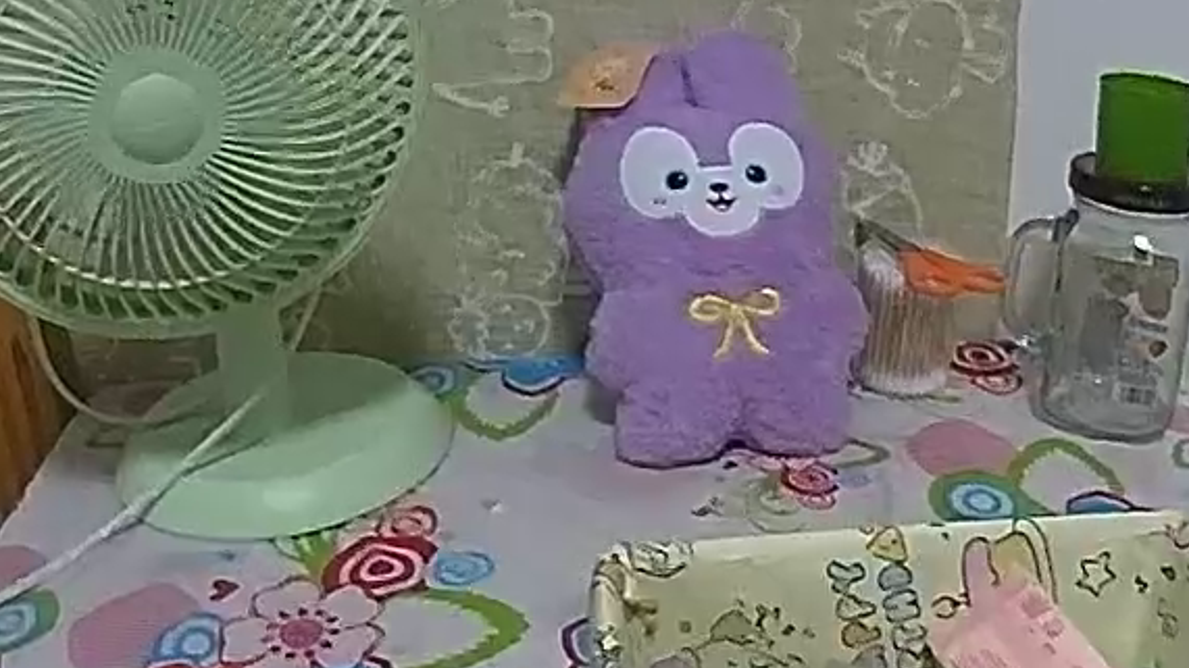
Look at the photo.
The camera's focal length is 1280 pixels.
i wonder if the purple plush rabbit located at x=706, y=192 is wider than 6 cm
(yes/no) yes
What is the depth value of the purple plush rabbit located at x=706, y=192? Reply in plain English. From the lens, the purple plush rabbit located at x=706, y=192 is about 61.3 cm away.
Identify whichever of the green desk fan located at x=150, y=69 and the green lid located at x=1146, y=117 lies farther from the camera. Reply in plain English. Of the green desk fan located at x=150, y=69 and the green lid located at x=1146, y=117, the camera is farther from the green lid.
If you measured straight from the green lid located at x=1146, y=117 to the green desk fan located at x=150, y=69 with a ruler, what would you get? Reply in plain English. Taking depth into account, the green lid located at x=1146, y=117 and the green desk fan located at x=150, y=69 are 45.2 cm apart.
